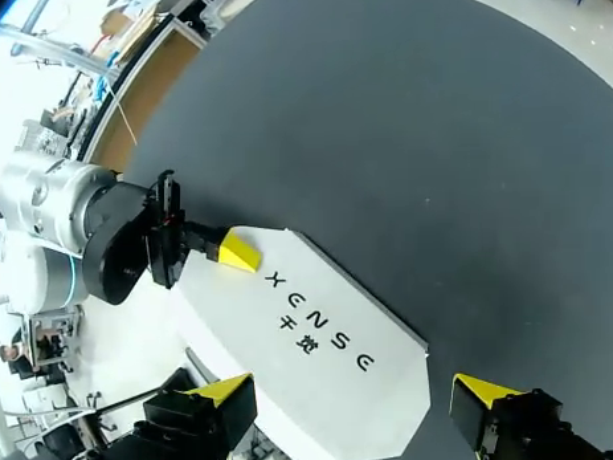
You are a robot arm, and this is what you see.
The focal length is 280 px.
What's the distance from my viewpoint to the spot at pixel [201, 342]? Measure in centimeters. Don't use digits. twenty-one centimetres
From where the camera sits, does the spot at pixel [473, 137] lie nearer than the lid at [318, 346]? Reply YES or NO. NO
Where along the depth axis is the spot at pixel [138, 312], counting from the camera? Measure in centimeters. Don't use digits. one hundred sixty centimetres
